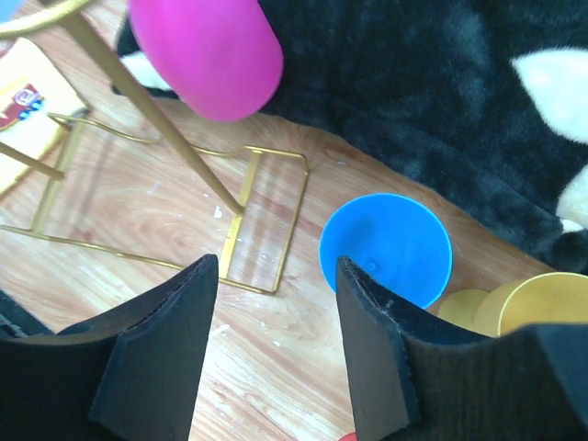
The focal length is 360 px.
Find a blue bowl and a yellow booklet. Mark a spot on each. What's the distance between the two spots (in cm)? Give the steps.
Blue bowl: at (387, 231), depth ≈ 29.0 cm
Yellow booklet: at (35, 89), depth ≈ 50.8 cm
Offset across the image ≈ 48.8 cm
Depth offset = 50.8 - 29.0 = 21.8 cm
Straight-line distance = √(offset across the image² + depth offset²) = √(48.8² + 21.8²) = 53.4 cm
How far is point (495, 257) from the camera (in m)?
0.377
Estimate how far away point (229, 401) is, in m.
0.381
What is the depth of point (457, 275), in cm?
37.8
